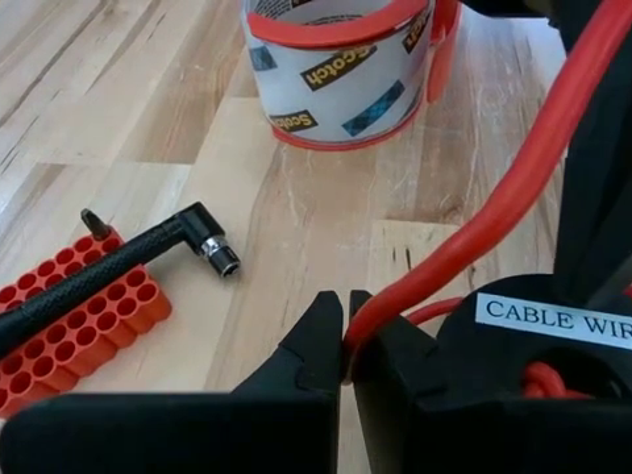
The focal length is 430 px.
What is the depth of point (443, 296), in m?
0.155
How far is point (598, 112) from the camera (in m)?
0.096
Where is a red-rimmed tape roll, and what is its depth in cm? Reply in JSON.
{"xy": [339, 50], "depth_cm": 16.2}
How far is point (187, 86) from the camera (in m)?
0.248
